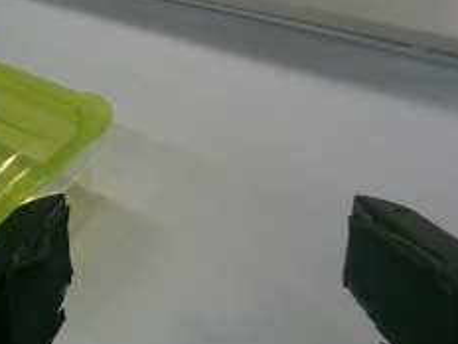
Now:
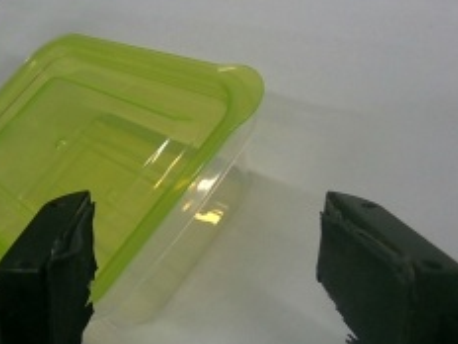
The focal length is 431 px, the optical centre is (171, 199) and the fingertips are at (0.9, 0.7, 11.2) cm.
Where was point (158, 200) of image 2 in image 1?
out of view
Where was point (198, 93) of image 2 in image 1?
[52, 114]
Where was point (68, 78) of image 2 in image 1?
out of view
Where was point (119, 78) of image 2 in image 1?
out of view
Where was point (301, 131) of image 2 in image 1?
[145, 163]
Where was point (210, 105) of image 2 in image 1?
[62, 125]
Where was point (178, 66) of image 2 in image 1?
[37, 86]
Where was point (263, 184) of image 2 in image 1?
[109, 207]
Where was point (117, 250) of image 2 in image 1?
out of view
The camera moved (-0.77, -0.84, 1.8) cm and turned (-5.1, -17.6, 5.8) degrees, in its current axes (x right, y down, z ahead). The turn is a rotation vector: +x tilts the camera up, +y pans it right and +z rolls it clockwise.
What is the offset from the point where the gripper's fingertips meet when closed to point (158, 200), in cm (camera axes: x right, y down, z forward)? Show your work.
Match in image 1: out of view, so can't triangulate
Depth by eye ≈ 13.9 cm
Right of the camera = (x - centre x) × depth / focal length = (158 - 171) × 13.9 / 431 = -0.4 cm
Down from the camera = (y - centre y) × depth / focal length = (200 - 199) × 13.9 / 431 = 0.0 cm
From the fingertips = (right, down, depth) - fingertips = (-0.4, 0.0, 13.9) - (0.9, 0.7, 11.2) = (-1.3, -0.7, 2.7) cm
Between the fingers? no
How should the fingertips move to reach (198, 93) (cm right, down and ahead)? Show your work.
Match in image 1: (52, 114)
Lens distortion: small
Corrected for the turn = (52, 114) rotated by (5.1, 17.6, -5.8) degrees = (176, 83)
Disparity in x = 176 - 198 = -22 px
Pixels from centre = 176 - 171 = 5 px
Depth = (focal length × move right - pixels from centre × move ahead) / disparity = (431 × (-0.77) - 5 × 1.8) / (-22) = (-331.87 - 9) / (-22) = -340.87 / (-22) = 15.5 cm
Right of the camera = (x - centre x) × depth / focal length = (198 - 171) × 15.5 / 431 = 1.0 cm
Down from the camera = (y - centre y) × depth / focal length = (93 - 199) × 15.5 / 431 = -3.8 cm
From the fingertips = (right, down, depth) - fingertips = (1.0, -3.8, 15.5) - (0.9, 0.7, 11.2) = (0.1, -4.5, 4.3) cm
Between the fingers? no
